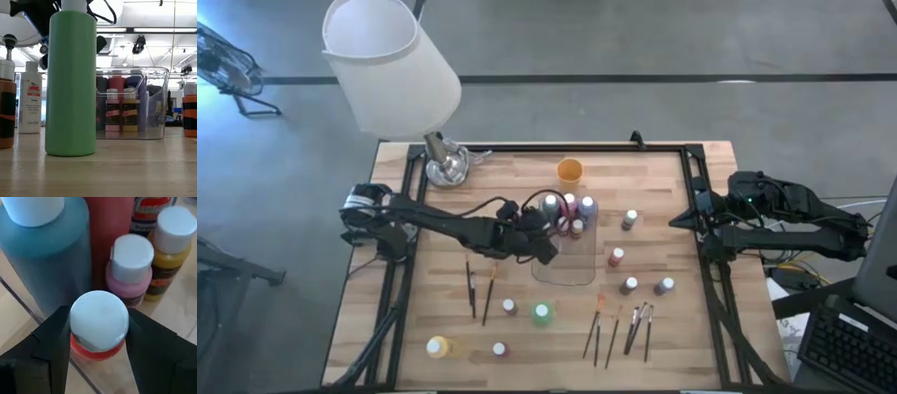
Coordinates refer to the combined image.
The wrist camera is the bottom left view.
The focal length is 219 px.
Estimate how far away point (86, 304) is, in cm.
9.8
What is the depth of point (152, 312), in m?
0.22
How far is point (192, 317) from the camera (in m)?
0.21
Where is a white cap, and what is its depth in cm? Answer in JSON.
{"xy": [99, 325], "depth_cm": 9.4}
